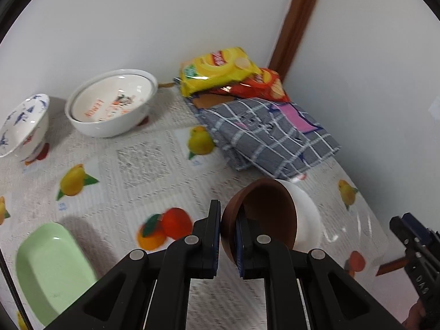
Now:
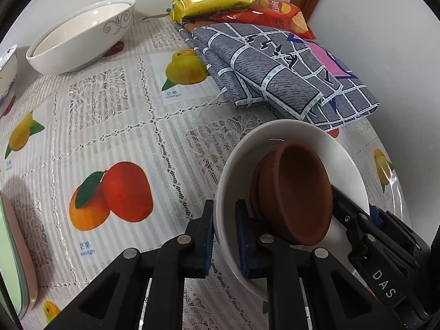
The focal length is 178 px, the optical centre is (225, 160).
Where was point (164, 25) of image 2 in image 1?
[175, 98]
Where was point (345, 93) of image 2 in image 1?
[311, 145]
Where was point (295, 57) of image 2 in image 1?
[273, 125]
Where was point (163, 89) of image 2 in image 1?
[189, 158]
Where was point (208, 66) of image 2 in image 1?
[215, 141]
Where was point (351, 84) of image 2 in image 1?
[317, 135]
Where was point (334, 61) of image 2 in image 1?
[303, 119]
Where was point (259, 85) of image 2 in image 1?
[250, 158]
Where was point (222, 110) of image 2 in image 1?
[228, 173]
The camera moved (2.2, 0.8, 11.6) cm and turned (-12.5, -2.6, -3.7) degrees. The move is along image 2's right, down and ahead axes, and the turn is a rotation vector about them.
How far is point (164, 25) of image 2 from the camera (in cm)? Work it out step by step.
Same point in image 1: (175, 98)
Lens distortion: too large to triangulate
Depth ≈ 23.8 cm
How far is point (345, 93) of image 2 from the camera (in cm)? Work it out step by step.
Same point in image 1: (311, 145)
Lens distortion: too large to triangulate
Depth ≈ 21.3 cm
